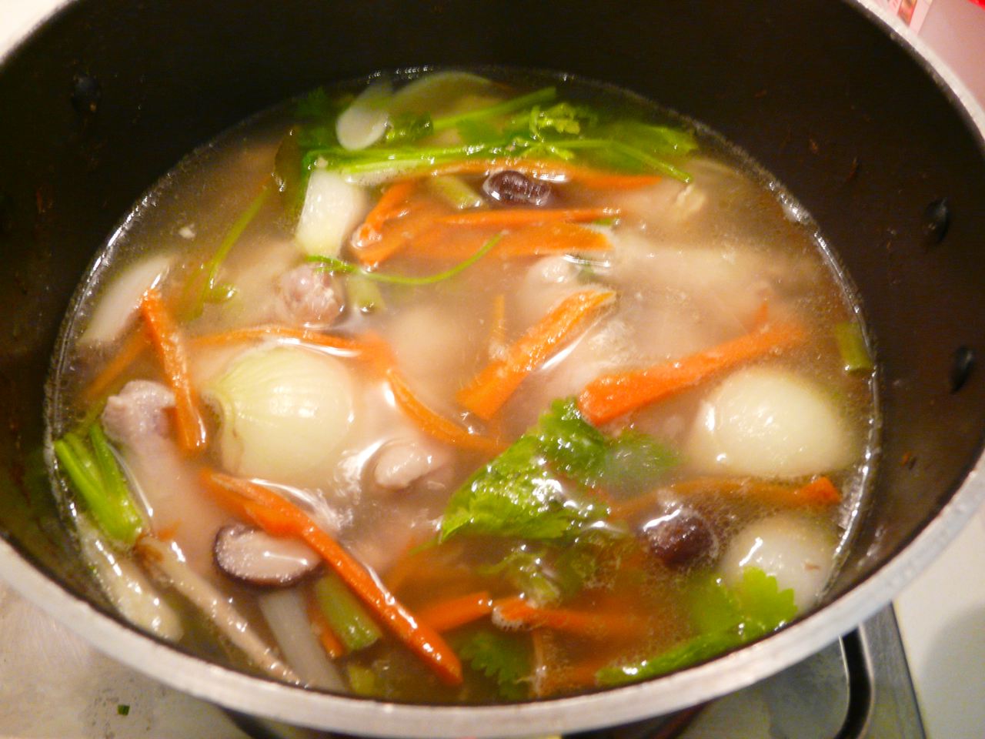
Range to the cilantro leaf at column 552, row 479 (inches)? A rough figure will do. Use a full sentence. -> The camera sees the cilantro leaf at column 552, row 479 at a depth of 12 in.
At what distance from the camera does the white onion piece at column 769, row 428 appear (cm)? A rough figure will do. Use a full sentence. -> Seen from the camera, the white onion piece at column 769, row 428 lies at a depth of 31 cm.
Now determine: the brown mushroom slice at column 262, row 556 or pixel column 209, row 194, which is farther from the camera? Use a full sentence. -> Out of the brown mushroom slice at column 262, row 556 and pixel column 209, row 194, the one further from the camera is pixel column 209, row 194.
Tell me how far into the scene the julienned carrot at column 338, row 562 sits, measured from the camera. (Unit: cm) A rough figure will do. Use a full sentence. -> Looking through the camera, the julienned carrot at column 338, row 562 is about 29 cm away.
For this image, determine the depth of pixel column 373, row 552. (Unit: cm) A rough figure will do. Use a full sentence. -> From the viewpoint of this photo, pixel column 373, row 552 is 30 cm away.
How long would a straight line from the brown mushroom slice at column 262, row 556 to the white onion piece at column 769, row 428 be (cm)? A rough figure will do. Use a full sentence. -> The brown mushroom slice at column 262, row 556 and the white onion piece at column 769, row 428 sit about 14 cm from each other.
